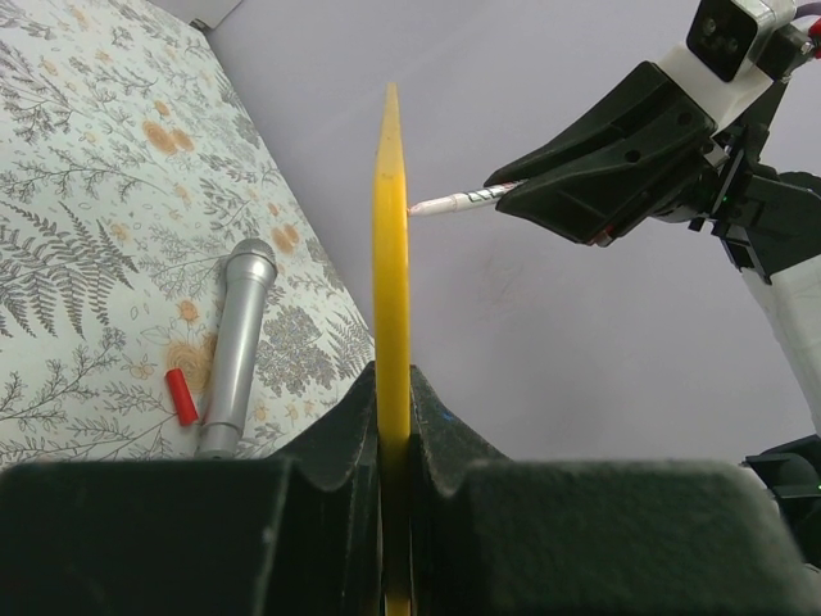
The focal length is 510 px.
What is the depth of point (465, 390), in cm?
74.8
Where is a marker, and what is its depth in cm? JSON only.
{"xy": [482, 198], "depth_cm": 28.2}
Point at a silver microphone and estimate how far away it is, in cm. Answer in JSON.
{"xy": [252, 263], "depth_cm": 47.2}
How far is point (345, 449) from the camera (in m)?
0.082
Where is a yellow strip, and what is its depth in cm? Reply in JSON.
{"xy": [391, 313], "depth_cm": 8.7}
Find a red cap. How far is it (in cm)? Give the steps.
Position in the image: (186, 411)
Edges: (172, 370), (190, 424)
Apparent size = sqrt((190 - 172)^2 + (424 - 370)^2) = 57 px
True size: about 4.2 cm
Depth = focal length * true size / apparent size = 510 * 4.2 / 57 = 37.6 cm
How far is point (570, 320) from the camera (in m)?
0.702
